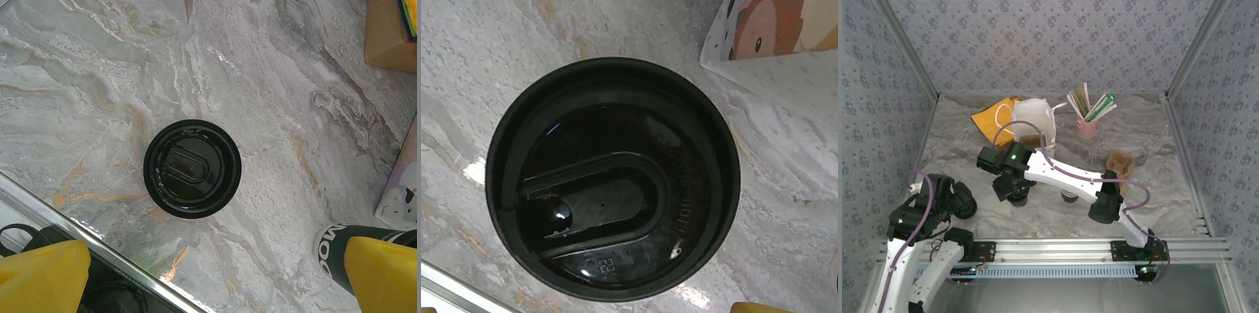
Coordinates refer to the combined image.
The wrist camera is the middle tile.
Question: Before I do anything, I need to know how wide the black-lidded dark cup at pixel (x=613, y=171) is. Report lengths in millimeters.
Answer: Around 84 mm

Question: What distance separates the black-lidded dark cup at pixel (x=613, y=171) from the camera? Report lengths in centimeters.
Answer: Around 11.8 cm

